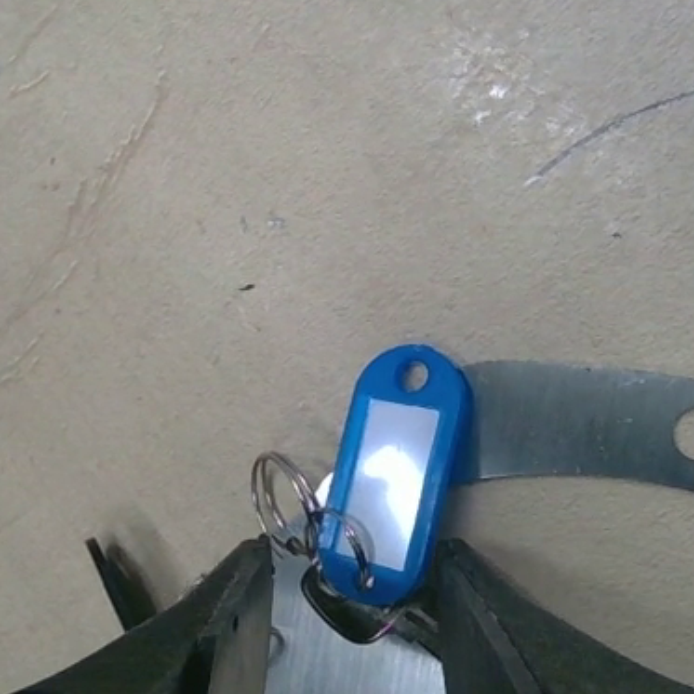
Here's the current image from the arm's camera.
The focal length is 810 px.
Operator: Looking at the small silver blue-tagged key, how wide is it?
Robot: 21 millimeters
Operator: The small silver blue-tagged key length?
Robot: 49 millimeters
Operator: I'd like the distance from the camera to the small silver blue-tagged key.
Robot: 149 millimeters
